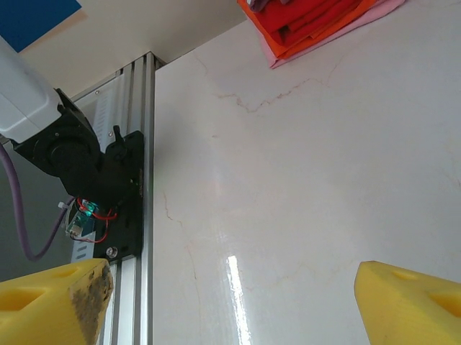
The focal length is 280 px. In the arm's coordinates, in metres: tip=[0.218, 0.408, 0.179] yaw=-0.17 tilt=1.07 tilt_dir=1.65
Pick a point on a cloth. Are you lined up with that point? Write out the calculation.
Cloth: at (282, 52)
Spot straight below the gripper: (318, 315)
Gap right in the image ~ 0.006 m (as if seen from straight overhead; perspective puts the point's pixel left of the landing spot)
Gap up in the image ~ 0.291 m
Image right, in the arm's axes = (cos(yaw), sin(yaw)) = (cos(-0.17), sin(-0.17)) = (0.986, -0.169)
Image up, in the arm's axes = (-sin(yaw), cos(yaw)) = (0.169, 0.986)
Move = gap right * image right + gap up * image up = 0.006 * (0.986, -0.169) + 0.291 * (0.169, 0.986) = (0.055, 0.286) m
New position = tip + move = (0.218, 0.408) + (0.055, 0.286) = (0.273, 0.694) m
Length of the move = sqrt(0.055**2 + 0.286**2) = 0.291 m
Lined up (within 0.02 m)? 0.291 >= 0.02, so no
